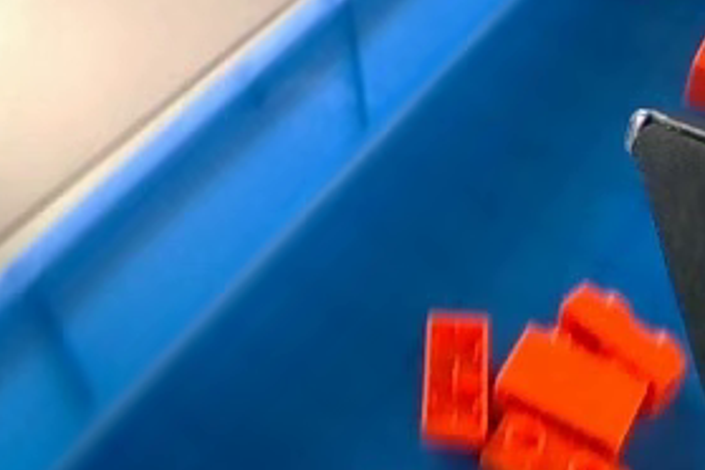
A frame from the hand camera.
Operator: If this photo were printed and then turned round through a full circle, which side would the orange brick at (554, 380) be on, right or left?
Robot: right
Operator: If someone accidentally deleted half the image and the orange brick at (554, 380) survived, which half went, right or left?
Robot: left
